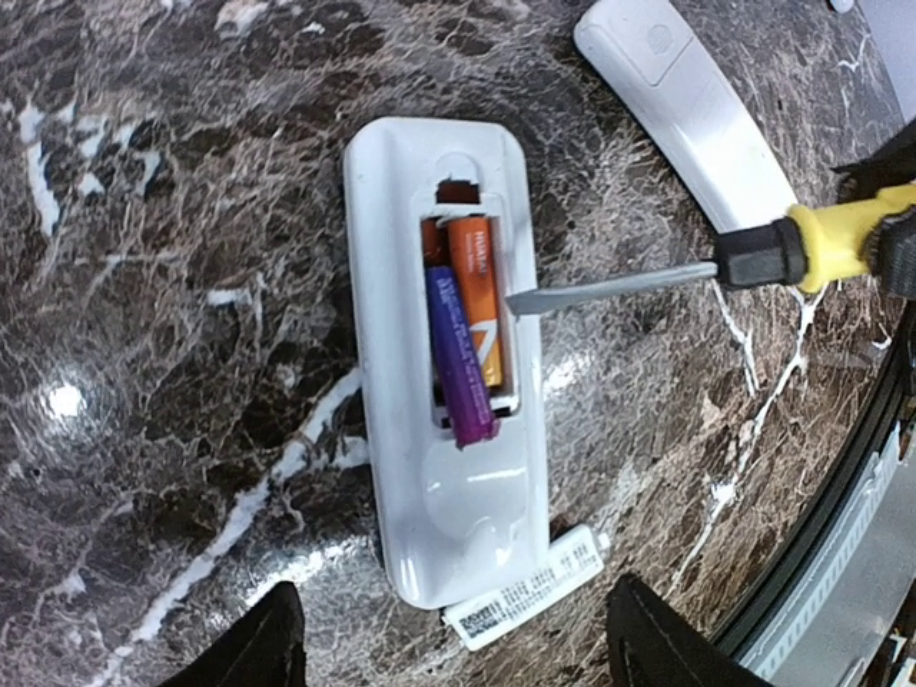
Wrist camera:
<question>Sweeping the remote at [387, 358] away from the screwdriver at [802, 246] means moving it which way in the image, left or right?</question>
<answer>left</answer>
<question>Which direction, right or left, must x grow across the image so that the screwdriver at [802, 246] gets a smaller x than the remote at [387, 358]?</question>
<answer>left</answer>
